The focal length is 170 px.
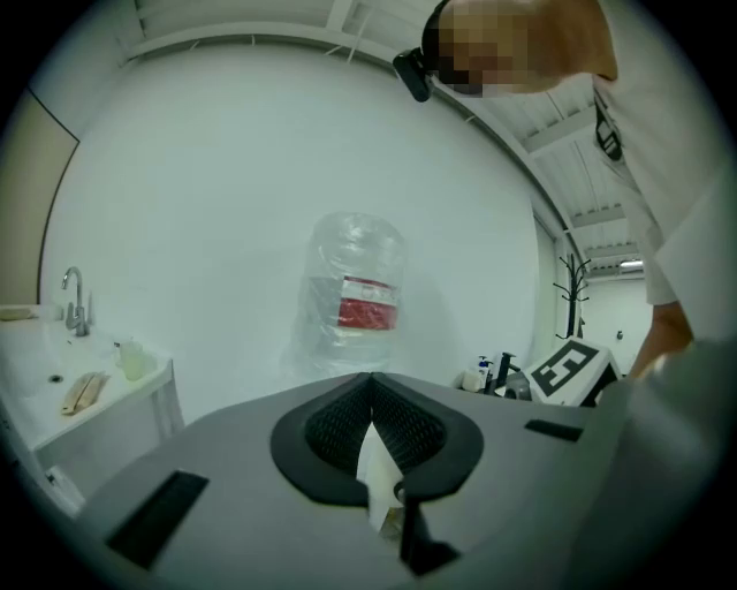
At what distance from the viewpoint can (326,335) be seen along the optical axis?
0.318 meters

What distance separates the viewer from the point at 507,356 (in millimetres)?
847

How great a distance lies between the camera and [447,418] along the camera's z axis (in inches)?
2.25

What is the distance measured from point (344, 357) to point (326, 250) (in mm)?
217

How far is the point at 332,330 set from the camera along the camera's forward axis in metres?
0.319

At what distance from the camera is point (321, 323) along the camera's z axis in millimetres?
323

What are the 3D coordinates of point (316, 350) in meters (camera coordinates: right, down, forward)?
(-0.102, 0.111, 0.317)

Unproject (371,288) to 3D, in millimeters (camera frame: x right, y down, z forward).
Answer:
(4, -9, 338)

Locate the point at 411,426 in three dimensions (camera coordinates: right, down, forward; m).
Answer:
(0.020, 0.065, 0.071)

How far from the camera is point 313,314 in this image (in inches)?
13.10

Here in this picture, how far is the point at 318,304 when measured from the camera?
33.1 centimetres

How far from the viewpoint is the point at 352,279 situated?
1.088ft

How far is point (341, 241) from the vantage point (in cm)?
34.7
